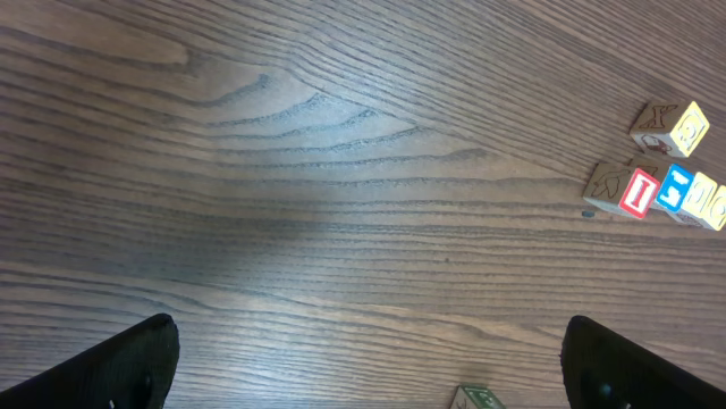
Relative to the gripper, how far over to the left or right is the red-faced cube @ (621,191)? right by 180 millimetres
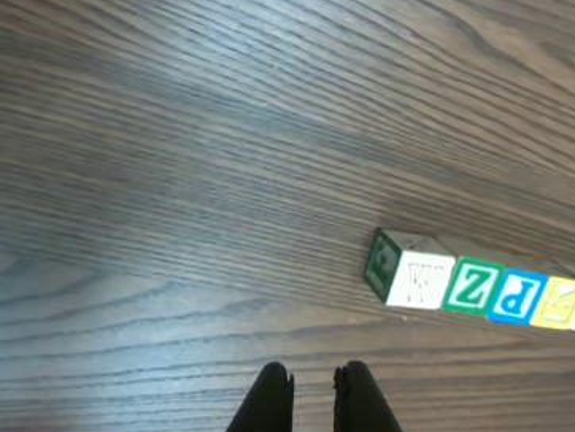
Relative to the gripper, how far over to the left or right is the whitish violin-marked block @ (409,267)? right by 48 millimetres
